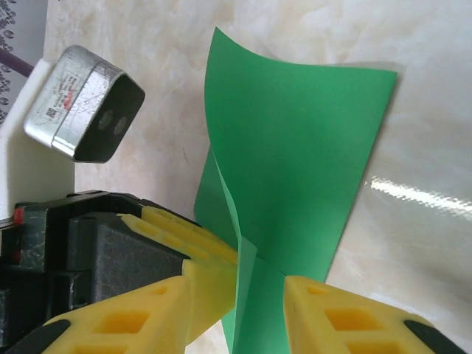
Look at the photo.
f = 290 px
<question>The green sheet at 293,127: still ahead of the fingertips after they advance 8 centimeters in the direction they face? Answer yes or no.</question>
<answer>No.</answer>
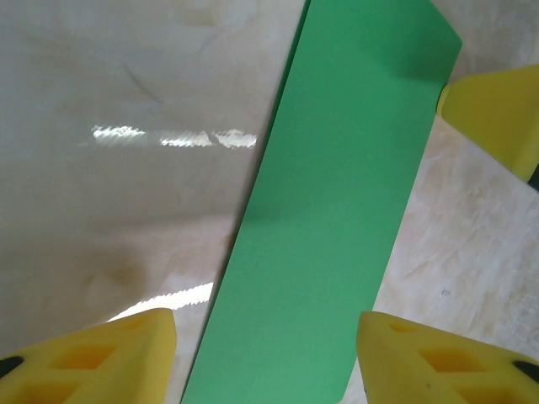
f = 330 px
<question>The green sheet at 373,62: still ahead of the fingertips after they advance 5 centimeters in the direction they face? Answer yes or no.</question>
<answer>Yes.</answer>
